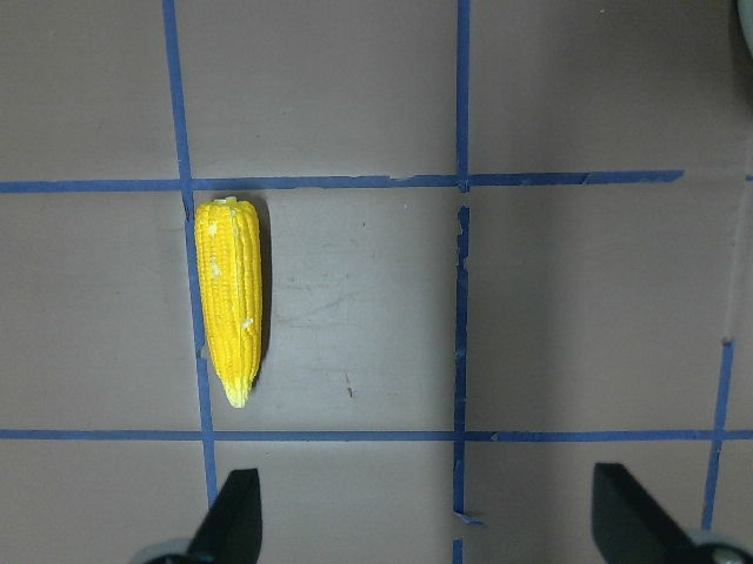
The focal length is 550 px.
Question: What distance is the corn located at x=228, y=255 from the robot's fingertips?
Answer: 32.0 centimeters

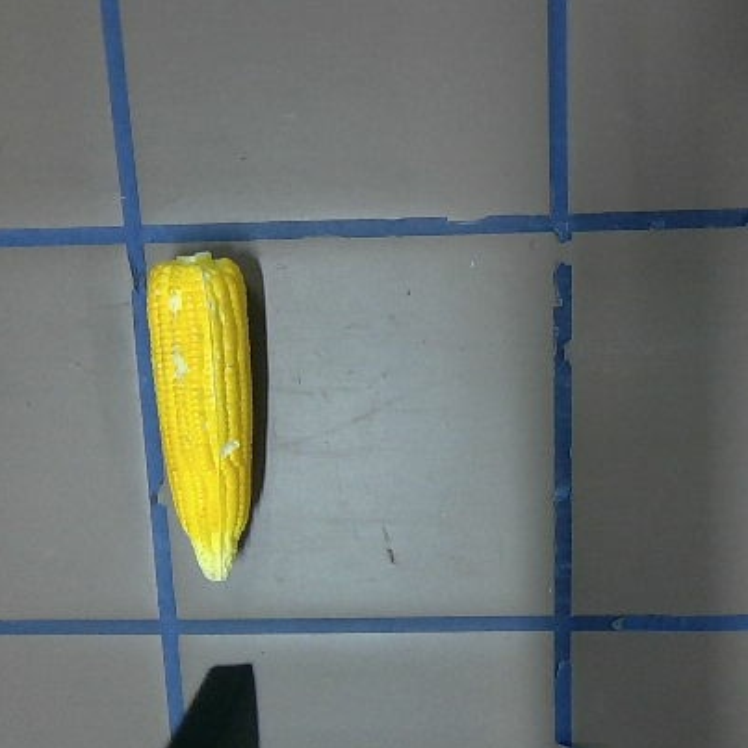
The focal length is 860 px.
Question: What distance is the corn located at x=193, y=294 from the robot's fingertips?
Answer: 33.1 centimeters

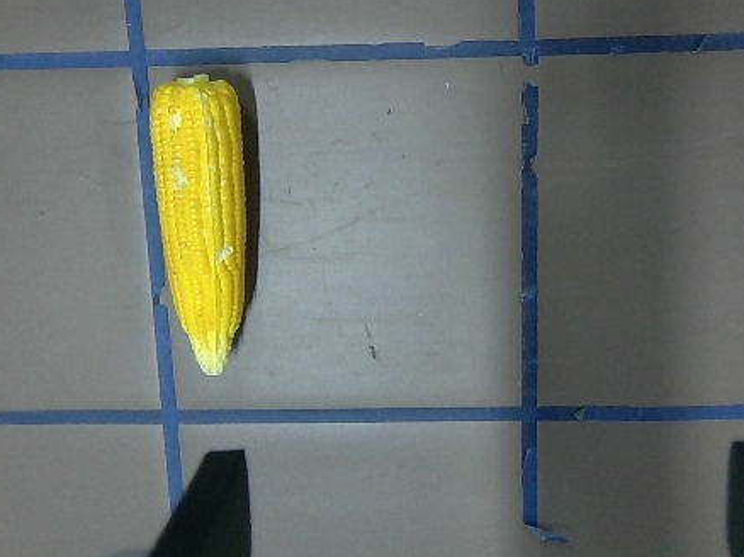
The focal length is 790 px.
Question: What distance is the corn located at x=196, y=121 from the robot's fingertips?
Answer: 33.0 centimeters

